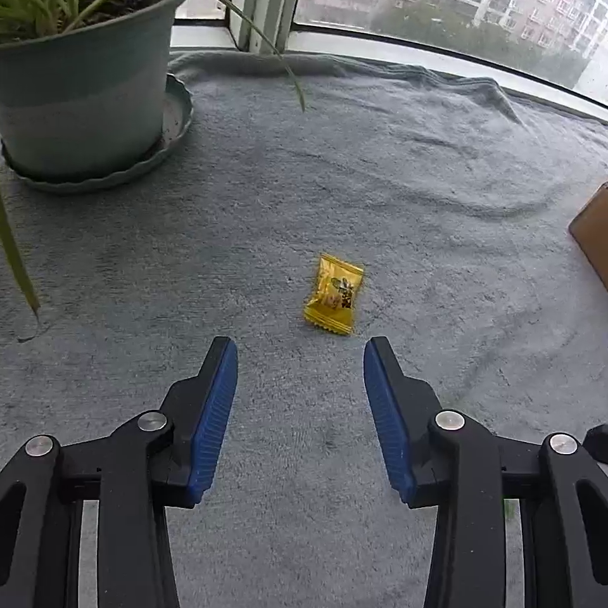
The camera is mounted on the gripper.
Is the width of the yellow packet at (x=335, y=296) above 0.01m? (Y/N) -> Y
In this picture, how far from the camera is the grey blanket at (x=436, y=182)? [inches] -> 12.0in
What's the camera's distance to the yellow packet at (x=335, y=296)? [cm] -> 21.1cm
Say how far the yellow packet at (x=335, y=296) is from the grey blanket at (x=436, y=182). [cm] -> 15.6cm
